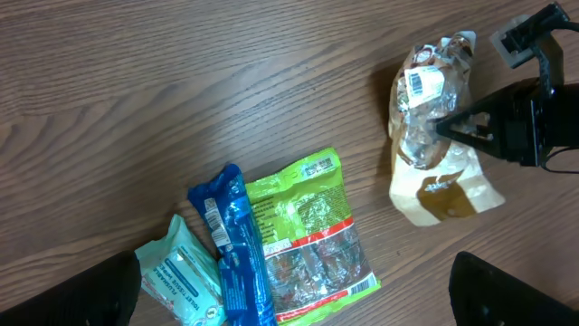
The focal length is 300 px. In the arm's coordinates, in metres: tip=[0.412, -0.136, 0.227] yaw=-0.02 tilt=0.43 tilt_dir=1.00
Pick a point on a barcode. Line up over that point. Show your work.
Barcode: at (422, 83)
Going straight down, the gripper lands at: (241, 178)
Offset right in the picture: about 0.185 m
Offset up in the picture: about 0.099 m
Picture right, in the arm's axes = (cos(yaw), sin(yaw)) = (cos(-0.02), sin(-0.02)) = (1.000, -0.020)
Picture up, in the arm's axes = (-sin(yaw), cos(yaw)) = (0.020, 1.000)
Move = offset right * picture right + offset up * picture up = 0.185 * (1.000, -0.020) + 0.099 * (0.020, 1.000) = (0.187, 0.095) m
Target = tip + move = (0.412, -0.136) + (0.187, 0.095) = (0.599, -0.041) m
Distance to move = sqrt(0.187^2 + 0.095^2) = 0.210 m
Already lined up (within 0.02 m)? 0.210 >= 0.02, so no
